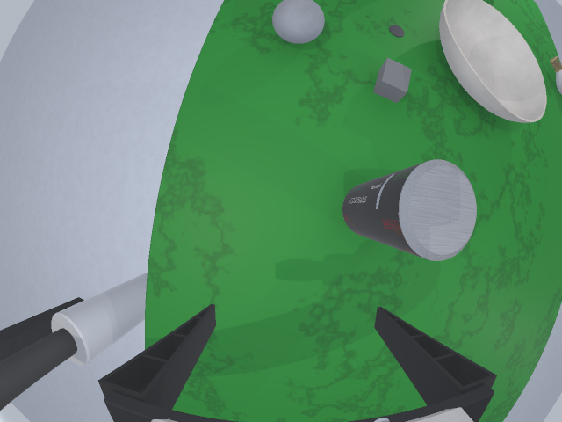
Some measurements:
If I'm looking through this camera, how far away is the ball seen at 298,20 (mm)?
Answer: Roughly 190 mm.
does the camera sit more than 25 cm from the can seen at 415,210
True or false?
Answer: False.
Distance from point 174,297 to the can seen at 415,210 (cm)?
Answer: Roughly 24.9 cm.
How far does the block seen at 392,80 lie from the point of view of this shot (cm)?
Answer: Roughly 20.8 cm.
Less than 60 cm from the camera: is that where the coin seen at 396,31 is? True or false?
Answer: True.
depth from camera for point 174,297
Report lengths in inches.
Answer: Roughly 9.6 in.
